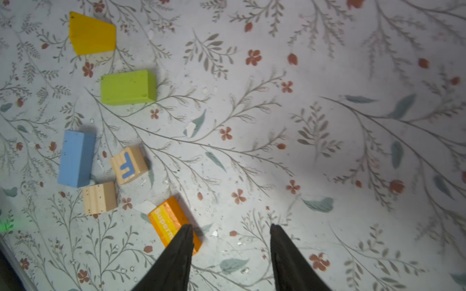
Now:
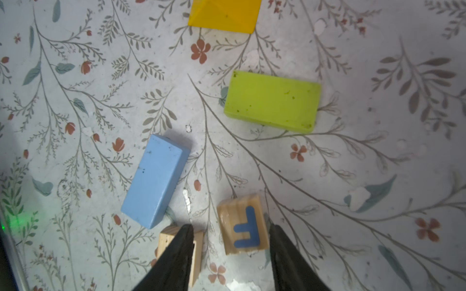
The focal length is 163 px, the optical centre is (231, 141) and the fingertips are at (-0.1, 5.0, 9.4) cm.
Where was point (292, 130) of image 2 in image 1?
[147, 101]
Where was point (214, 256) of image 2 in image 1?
[123, 193]
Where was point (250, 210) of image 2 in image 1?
[126, 154]
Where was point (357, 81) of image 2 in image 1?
[176, 61]
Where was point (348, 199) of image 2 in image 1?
[185, 132]
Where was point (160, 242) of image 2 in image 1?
[84, 193]
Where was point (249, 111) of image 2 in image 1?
[114, 97]
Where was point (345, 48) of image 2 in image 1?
[166, 43]
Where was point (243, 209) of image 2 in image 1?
[122, 155]
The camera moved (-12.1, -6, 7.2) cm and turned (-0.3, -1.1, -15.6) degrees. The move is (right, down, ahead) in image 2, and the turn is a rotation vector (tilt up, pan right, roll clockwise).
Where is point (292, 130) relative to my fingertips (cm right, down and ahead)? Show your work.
Same point in image 1: (147, 101)
Lens distortion: small
With the camera's turn undone = (147, 101) rotated by (0.3, 1.1, 15.6) degrees = (165, 80)
Disparity in x = 165 − 292 = -127 px
Pixels from centre = 165 − 231 = -66 px
Depth = (focal length × move right − pixels from centre × move ahead) / disparity = (163 × (-12.1) − (-66) × 7.2) / (-127) = (-1972.3 − (-475.2)) / (-127) = -1497.1 / (-127) = 11.8 cm
Right of the camera = (x − centre x) × depth / focal length = (292 − 231) × 11.8 / 163 = 4.4 cm
Down from the camera = (y − centre y) × depth / focal length = (130 − 141) × 11.8 / 163 = -0.8 cm
Offset = (right, down, depth) − fingertips = (4.4, -0.8, 11.8) − (-0.1, 5.0, 9.4) = (4.5, -5.8, 2.4) cm
Between the fingers? no
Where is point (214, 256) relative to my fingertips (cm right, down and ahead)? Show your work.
Same point in image 1: (123, 193)
Lens distortion: small
With the camera's turn undone = (123, 193) rotated by (0.3, 1.1, 15.6) degrees = (118, 161)
Disparity in x = 118 − 214 = -96 px
Pixels from centre = 118 − 231 = -113 px
Depth = (focal length × move right − pixels from centre × move ahead) / disparity = (163 × (-12.1) − (-113) × 7.2) / (-96) = (-1972.3 − (-813.6)) / (-96) = -1158.7 / (-96) = 12.1 cm
Right of the camera ≈ -1.2 cm
Down from the camera ≈ 8.0 cm
Offset = (right, down, depth) − fingertips = (-1.2, 8.0, 12.1) − (-0.1, 5.0, 9.4) = (-1.1, 3.0, 2.7) cm
Between the fingers? no
